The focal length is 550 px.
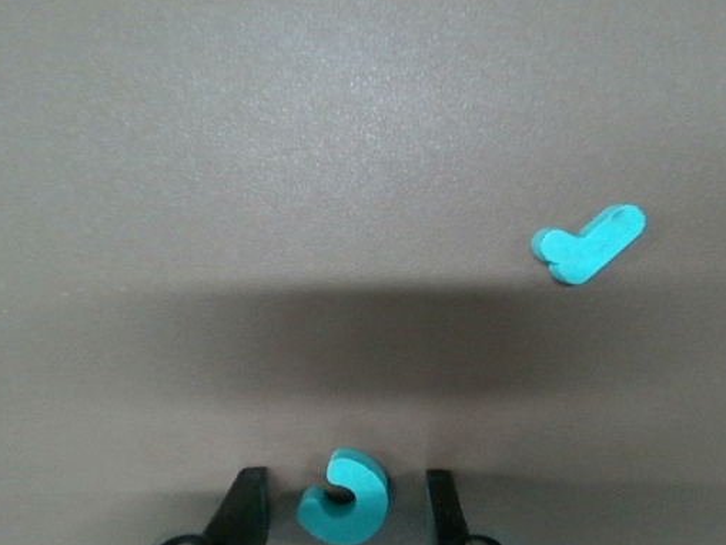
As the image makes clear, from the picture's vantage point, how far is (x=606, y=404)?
147 millimetres

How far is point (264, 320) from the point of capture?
149 mm

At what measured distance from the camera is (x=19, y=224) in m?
0.149

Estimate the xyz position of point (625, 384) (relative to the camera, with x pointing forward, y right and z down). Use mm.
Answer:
(147, 71, 30)

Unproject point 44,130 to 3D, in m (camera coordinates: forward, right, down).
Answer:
(0.147, -0.083, -0.037)

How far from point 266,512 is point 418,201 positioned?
0.316 feet

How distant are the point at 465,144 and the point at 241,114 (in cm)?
5.8

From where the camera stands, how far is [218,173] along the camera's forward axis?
0.146 metres

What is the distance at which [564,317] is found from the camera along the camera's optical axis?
0.479 feet

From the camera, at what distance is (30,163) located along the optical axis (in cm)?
14.8

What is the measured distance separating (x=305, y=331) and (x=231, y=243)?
0.100 feet

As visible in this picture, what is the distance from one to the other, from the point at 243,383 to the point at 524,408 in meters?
0.077

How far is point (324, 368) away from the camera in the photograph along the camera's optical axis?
15.0cm

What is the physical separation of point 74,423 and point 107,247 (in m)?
0.050

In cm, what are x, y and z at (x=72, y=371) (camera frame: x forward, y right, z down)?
(15.2, -8.0, 2.7)

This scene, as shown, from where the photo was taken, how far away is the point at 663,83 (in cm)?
13.9

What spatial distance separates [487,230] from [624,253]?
37 mm

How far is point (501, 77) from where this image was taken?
14.1cm
